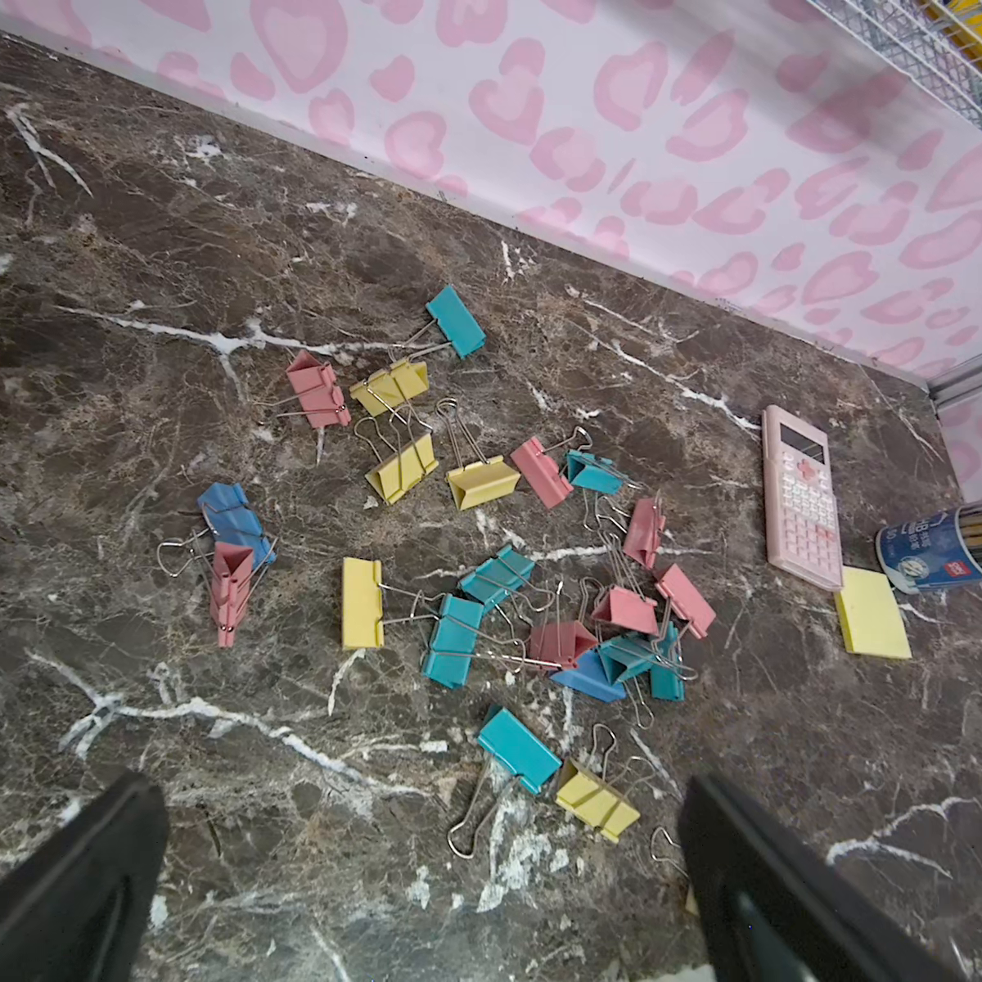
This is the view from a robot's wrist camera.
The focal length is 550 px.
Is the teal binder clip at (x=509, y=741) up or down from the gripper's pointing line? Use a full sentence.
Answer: For pointing at the teal binder clip at (x=509, y=741), the required vertical shift in the gripper frame is down.
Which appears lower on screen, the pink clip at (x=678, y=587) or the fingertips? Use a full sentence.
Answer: In the photo, the fingertips appear lower than the pink clip at (x=678, y=587).
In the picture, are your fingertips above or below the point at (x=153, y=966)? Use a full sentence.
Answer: In the picture, the fingertips are above the point at (x=153, y=966).
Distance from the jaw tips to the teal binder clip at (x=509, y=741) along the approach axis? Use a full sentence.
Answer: Along where the gripper points, the separation between its tips and the teal binder clip at (x=509, y=741) is 18.2cm.
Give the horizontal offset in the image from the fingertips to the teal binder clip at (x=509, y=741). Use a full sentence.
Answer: To be in line with the teal binder clip at (x=509, y=741), the fingertips should slide 5.5cm right.
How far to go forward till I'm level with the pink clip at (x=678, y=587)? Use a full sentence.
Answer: The remaining forward travel before the fingers are even with the pink clip at (x=678, y=587) is 29.1cm.
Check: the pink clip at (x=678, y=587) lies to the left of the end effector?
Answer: No.
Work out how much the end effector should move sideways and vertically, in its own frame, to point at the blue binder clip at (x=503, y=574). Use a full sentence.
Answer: To center the blue binder clip at (x=503, y=574) on the tool axis, the gripper moves 5.6cm right and 13.5cm down.
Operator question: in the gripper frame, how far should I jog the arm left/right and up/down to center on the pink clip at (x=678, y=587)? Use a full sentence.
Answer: To line the gripper up with the pink clip at (x=678, y=587) in its own frame, it should move 20.1cm right and 17.2cm down.
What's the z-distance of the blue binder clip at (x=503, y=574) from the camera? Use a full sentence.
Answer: From the lens, the blue binder clip at (x=503, y=574) is about 38.5cm away.
